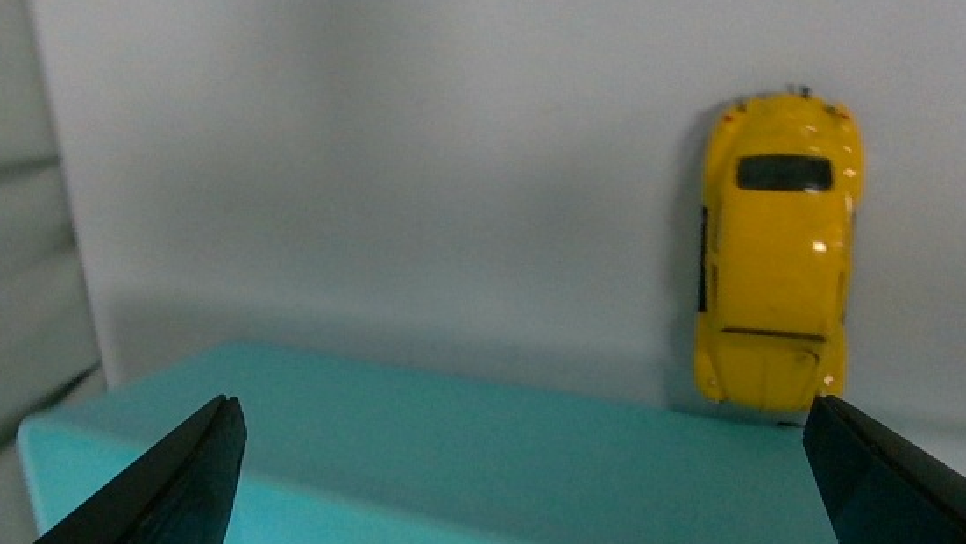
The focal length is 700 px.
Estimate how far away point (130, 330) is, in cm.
37.0
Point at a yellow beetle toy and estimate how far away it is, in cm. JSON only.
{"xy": [775, 253], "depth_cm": 19.8}
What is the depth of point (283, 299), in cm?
32.6
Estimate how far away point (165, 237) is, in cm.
34.3
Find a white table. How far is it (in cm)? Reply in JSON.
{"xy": [416, 86], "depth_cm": 27.3}
